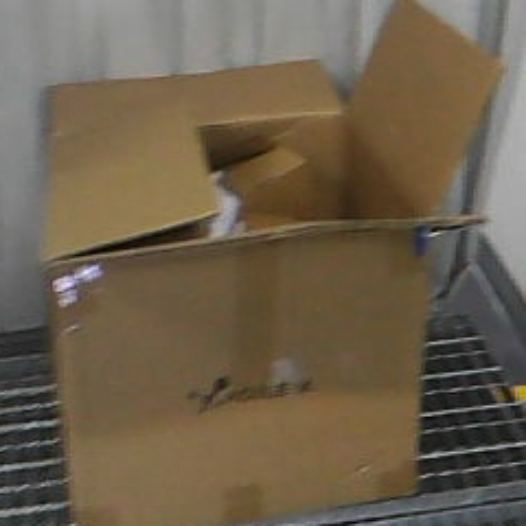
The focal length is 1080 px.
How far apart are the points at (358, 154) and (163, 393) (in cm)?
60.0
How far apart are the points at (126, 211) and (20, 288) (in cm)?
82.6
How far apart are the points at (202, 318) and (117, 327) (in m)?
0.112
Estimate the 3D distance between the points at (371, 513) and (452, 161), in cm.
56.8
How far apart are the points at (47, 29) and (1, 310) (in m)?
0.627
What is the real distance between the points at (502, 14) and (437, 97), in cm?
45.3
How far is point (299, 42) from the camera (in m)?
1.983
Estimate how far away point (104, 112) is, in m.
1.810
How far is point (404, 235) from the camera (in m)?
1.433
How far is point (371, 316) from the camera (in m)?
1.467
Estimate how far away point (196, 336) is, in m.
1.428
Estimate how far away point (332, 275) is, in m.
1.431
